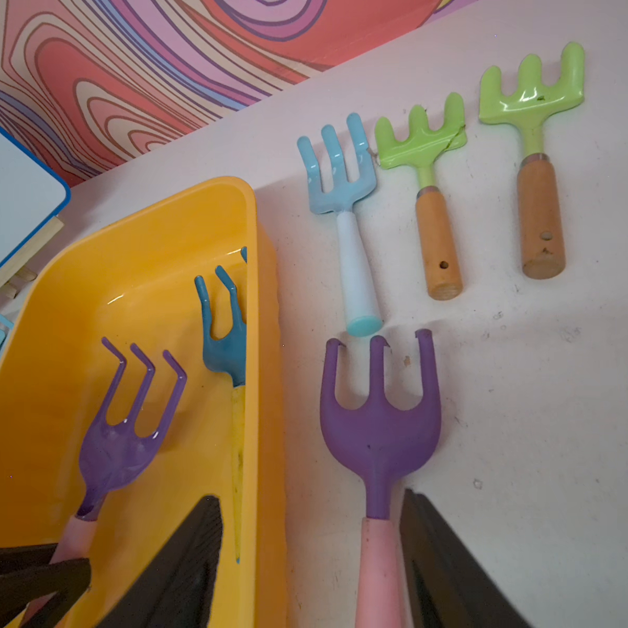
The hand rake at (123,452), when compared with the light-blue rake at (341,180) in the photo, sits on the left.
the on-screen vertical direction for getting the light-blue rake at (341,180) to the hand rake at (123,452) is down
